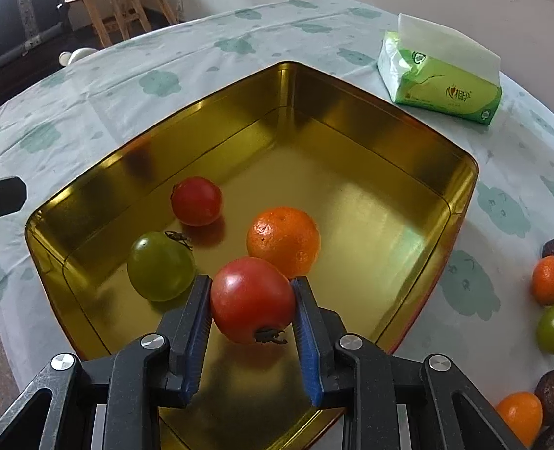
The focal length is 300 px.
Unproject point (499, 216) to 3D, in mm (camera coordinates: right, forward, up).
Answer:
(191, 207, 3)

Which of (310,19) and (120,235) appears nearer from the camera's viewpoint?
(120,235)

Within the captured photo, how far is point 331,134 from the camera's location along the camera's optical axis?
24.3 centimetres

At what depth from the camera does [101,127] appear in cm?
24.4

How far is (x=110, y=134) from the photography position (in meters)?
0.238

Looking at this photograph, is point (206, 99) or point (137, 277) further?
point (206, 99)

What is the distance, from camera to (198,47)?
1.125 ft

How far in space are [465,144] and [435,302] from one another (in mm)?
180

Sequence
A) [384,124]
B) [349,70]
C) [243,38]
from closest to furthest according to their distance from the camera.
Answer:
[384,124]
[349,70]
[243,38]

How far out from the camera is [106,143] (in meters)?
0.231

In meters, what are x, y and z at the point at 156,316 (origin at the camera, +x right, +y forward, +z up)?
(-0.067, 0.155, -0.052)

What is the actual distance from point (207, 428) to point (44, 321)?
4.73 inches

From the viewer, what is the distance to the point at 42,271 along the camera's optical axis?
0.117m

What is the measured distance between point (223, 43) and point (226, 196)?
27.0 centimetres

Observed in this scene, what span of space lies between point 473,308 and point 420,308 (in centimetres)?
9.0

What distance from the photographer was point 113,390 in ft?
0.184

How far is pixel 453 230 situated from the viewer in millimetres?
147

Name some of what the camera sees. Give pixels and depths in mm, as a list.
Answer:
- green tomato [161,266]: 141 mm
- green tissue pack [440,85]: 251 mm
- small red tomato [196,201]: 171 mm
- orange [283,242]: 150 mm
- large red tomato [252,299]: 101 mm
- gold tin [371,129]: 219 mm
